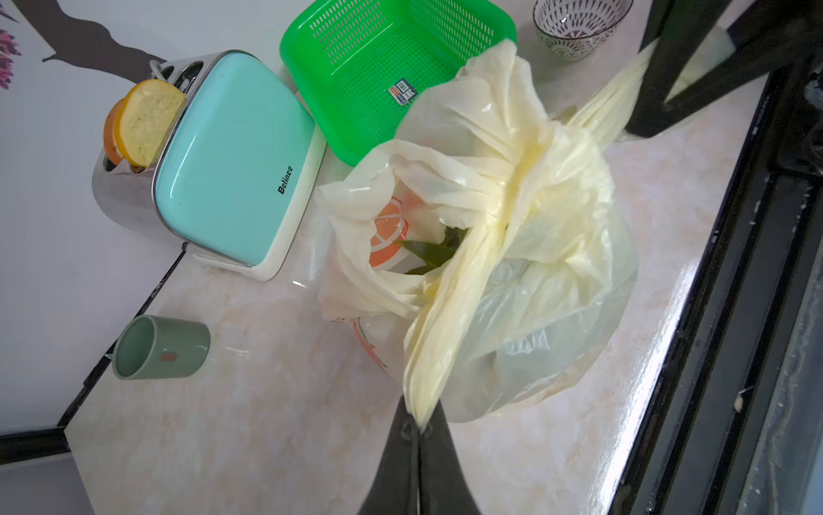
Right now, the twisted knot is 8.2 cm from the gripper tips.
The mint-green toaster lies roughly 38.2 cm from the fingertips.
